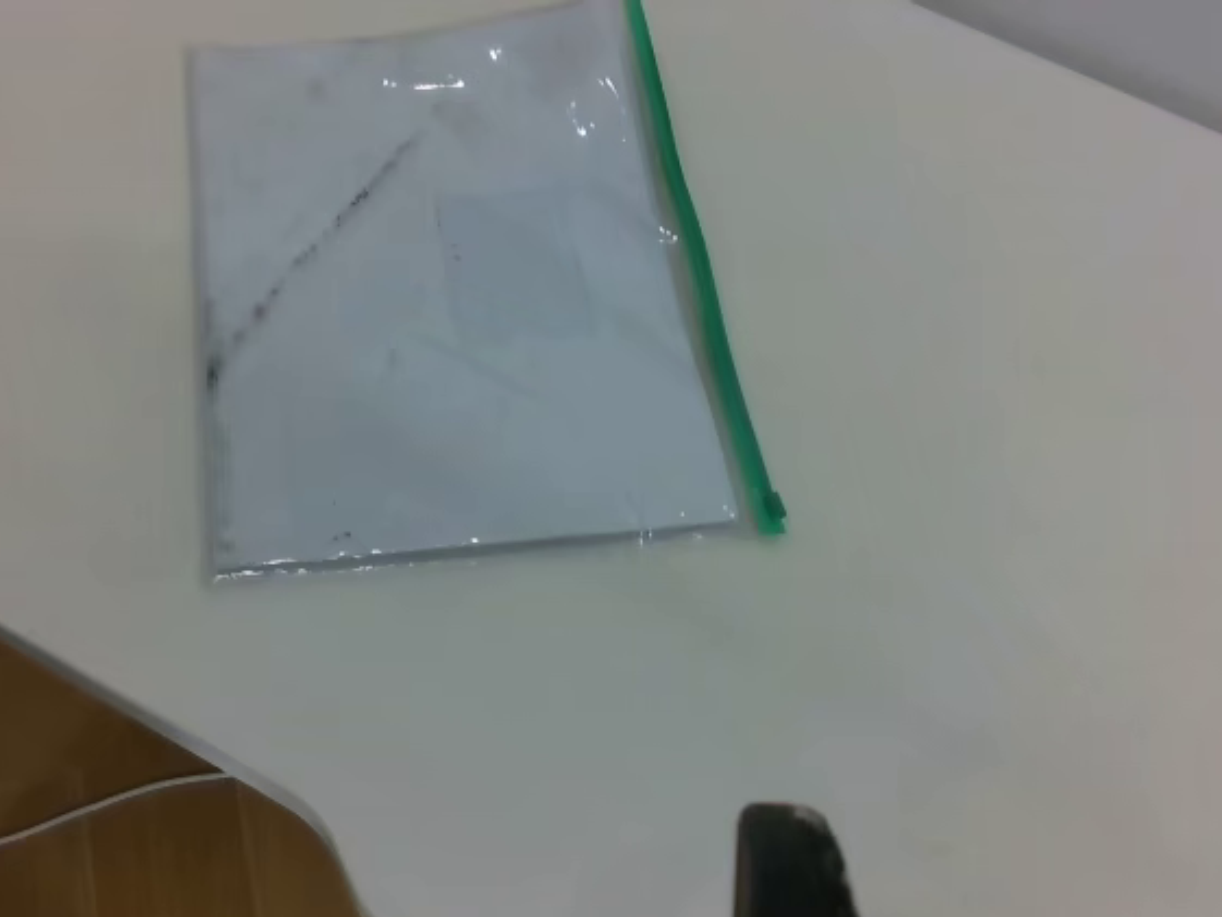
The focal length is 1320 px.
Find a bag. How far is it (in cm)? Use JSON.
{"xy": [441, 327], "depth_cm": 59.5}
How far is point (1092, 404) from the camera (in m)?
0.61
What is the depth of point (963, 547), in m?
0.56
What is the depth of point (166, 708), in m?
0.49
